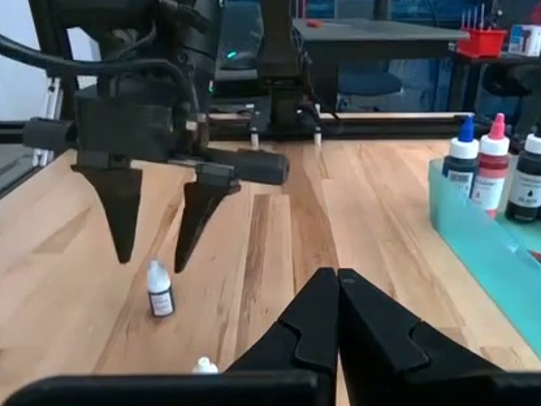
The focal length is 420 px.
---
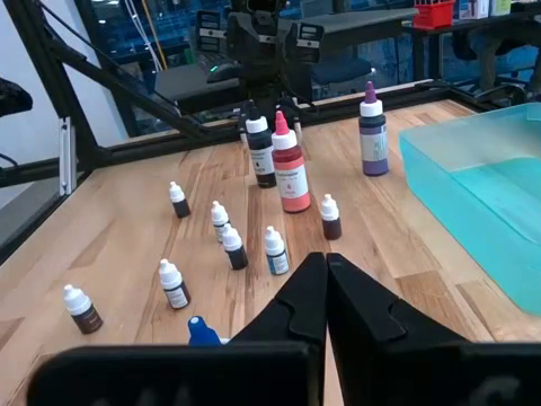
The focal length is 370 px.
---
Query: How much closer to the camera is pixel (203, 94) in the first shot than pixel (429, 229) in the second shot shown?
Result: 59 millimeters
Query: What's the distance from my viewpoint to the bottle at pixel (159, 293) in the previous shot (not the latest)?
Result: 329 millimeters
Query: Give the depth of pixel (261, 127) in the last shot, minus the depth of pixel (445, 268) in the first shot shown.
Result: 94 millimeters
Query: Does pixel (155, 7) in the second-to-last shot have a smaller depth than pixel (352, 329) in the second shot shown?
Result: no
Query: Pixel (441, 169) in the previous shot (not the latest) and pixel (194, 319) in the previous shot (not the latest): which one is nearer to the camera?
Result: pixel (194, 319) in the previous shot (not the latest)
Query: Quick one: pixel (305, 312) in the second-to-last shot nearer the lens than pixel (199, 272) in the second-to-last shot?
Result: yes
